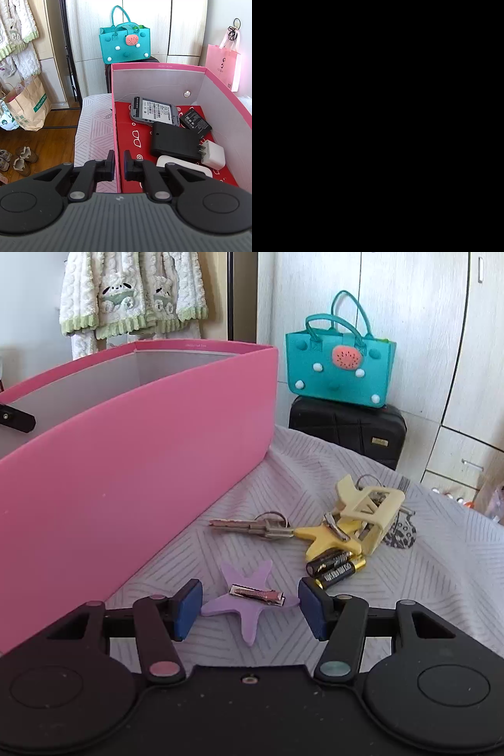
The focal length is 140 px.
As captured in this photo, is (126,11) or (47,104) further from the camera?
(47,104)

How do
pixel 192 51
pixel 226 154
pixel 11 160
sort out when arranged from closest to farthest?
pixel 226 154
pixel 11 160
pixel 192 51

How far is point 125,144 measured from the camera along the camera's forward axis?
219mm

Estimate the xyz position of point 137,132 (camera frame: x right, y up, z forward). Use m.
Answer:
(0.019, -0.011, 0.242)

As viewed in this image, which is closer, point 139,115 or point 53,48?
point 139,115

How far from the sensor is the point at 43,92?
3.046 ft

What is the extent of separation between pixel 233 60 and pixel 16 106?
4.590 feet

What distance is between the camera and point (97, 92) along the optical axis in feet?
3.722

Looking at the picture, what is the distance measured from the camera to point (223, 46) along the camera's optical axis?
0.716 meters

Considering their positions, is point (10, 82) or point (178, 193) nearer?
point (178, 193)

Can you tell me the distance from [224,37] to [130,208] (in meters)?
1.106

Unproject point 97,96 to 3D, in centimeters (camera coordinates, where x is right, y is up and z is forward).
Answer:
(-7.2, 7.4, 35.8)

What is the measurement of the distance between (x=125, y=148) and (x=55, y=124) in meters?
1.121

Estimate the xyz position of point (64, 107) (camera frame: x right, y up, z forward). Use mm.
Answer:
(-571, 170, 1265)

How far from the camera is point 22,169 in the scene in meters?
0.807

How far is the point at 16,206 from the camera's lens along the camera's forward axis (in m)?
0.042

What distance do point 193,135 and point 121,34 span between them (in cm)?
68.6

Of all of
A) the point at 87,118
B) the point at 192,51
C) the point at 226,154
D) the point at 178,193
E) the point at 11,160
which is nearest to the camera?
the point at 178,193

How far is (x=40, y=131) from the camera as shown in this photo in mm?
1109

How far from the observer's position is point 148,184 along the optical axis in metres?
0.070

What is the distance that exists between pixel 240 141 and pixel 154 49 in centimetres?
97.8

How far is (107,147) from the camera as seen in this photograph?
243 mm

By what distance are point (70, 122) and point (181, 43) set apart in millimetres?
1132
